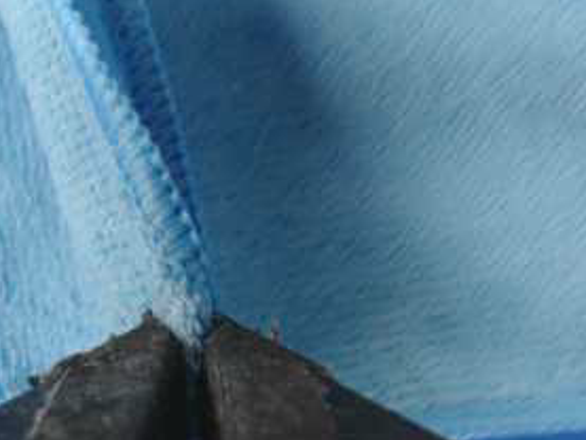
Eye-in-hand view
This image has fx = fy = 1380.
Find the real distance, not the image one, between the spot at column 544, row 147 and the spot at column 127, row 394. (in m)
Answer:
approx. 0.104 m
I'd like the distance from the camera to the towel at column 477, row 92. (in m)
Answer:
approx. 0.207 m
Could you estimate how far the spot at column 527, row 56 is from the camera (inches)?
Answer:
approx. 8.2 in
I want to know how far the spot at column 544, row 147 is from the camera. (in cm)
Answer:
approx. 20.6 cm
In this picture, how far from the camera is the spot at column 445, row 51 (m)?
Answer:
approx. 0.207 m
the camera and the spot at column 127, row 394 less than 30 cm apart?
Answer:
yes
